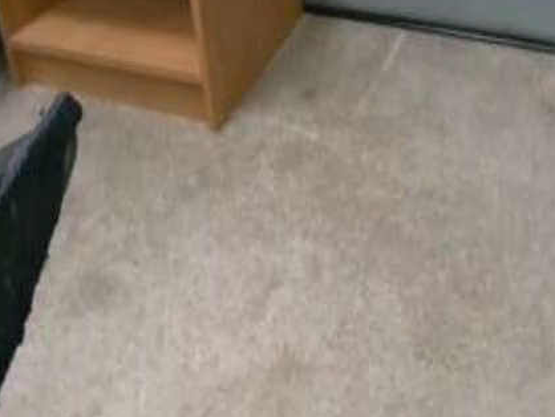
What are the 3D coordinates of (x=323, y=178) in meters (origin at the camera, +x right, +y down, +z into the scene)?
(0.059, -0.028, 0.827)

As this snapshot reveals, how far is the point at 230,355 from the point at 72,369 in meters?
0.165

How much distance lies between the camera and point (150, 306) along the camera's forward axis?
28.43 inches

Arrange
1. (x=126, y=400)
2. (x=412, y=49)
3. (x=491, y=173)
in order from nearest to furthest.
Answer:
(x=126, y=400) → (x=491, y=173) → (x=412, y=49)

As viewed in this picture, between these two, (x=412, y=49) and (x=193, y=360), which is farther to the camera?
(x=412, y=49)

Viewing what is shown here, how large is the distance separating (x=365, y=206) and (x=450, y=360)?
211mm

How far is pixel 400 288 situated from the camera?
0.681 metres

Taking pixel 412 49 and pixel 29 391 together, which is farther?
pixel 412 49

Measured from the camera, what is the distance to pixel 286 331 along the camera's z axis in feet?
2.186

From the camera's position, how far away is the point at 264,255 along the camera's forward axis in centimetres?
75.0

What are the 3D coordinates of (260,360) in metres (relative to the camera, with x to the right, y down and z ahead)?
(-0.016, 0.112, 0.648)

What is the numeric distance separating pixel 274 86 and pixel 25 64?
1.384 feet

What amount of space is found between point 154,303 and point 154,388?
9.5cm

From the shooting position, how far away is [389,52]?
39.78 inches

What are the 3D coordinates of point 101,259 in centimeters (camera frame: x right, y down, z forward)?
(-20.9, 4.5, 78.2)

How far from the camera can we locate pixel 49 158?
112 millimetres

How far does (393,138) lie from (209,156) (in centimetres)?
25.2

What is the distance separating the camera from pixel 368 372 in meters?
0.616

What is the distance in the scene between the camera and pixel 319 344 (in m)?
0.648

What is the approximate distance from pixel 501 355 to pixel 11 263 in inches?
22.50

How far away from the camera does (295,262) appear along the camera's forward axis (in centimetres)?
73.5

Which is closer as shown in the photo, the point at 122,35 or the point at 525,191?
the point at 525,191

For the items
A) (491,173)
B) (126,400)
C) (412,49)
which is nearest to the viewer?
(126,400)
